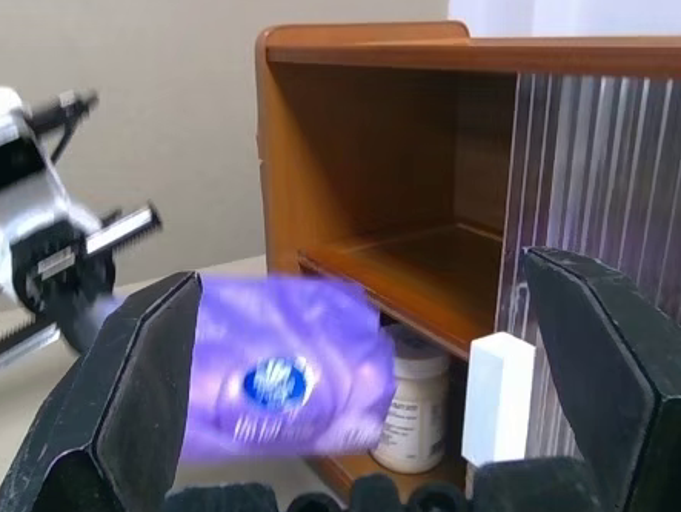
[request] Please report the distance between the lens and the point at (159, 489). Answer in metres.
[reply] 0.081 metres.
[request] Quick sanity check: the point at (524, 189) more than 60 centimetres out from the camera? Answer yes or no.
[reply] No.
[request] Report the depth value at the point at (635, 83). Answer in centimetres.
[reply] 21.5 centimetres.
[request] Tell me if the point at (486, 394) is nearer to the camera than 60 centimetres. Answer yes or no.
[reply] Yes.
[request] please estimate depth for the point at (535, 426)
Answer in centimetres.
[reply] 25.2 centimetres.
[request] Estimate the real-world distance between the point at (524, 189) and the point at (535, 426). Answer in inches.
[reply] 3.8 inches.
